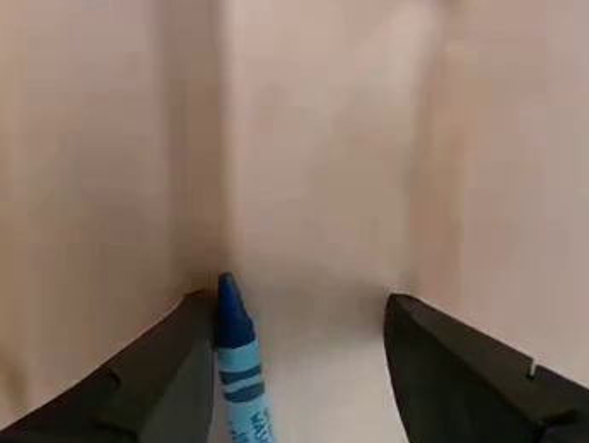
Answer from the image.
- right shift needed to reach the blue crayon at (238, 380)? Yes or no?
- No
